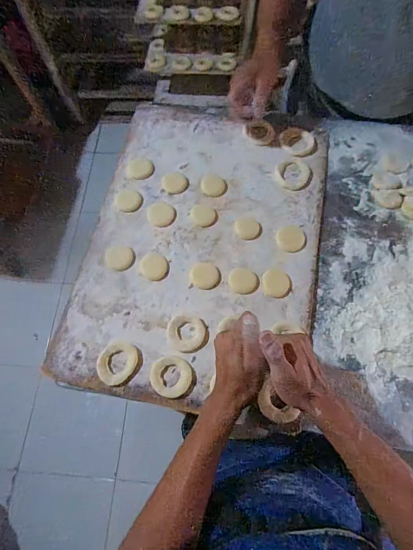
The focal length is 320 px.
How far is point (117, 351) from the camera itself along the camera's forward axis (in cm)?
52.3

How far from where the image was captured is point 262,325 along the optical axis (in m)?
0.539

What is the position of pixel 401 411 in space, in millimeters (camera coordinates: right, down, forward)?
(293, 205, 481)

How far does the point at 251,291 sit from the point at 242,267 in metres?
0.047

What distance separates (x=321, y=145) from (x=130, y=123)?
41.2 cm

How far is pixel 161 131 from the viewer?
683 millimetres

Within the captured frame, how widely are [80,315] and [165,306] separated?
148mm

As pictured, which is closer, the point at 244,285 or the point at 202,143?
the point at 244,285

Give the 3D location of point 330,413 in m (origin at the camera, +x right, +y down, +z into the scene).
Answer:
(0.188, 0.211, 0.485)

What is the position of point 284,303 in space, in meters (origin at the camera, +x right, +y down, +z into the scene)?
(0.134, 0.050, 0.547)

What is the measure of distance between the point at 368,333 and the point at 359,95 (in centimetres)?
50.7

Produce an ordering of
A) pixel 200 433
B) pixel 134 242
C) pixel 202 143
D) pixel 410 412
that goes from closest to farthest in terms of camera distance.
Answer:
1. pixel 200 433
2. pixel 410 412
3. pixel 134 242
4. pixel 202 143

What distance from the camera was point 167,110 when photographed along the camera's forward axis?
71.3 centimetres

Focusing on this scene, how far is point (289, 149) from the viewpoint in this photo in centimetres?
65.8

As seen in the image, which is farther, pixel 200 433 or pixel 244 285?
pixel 244 285

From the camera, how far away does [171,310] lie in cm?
54.3

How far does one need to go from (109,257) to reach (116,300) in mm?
84

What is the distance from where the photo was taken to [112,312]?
0.548m

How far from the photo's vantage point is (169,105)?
0.721 meters

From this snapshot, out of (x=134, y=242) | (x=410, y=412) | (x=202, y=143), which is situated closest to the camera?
(x=410, y=412)

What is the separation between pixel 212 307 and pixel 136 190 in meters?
0.278

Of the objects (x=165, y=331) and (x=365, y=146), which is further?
(x=365, y=146)

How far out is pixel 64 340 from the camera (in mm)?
532
